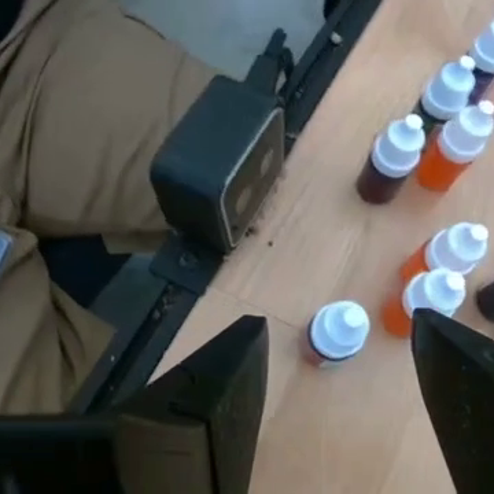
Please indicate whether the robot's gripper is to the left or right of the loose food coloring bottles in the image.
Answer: Left
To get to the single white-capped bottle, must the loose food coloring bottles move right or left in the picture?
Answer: Left
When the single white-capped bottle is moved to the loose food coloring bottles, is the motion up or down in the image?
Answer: Up
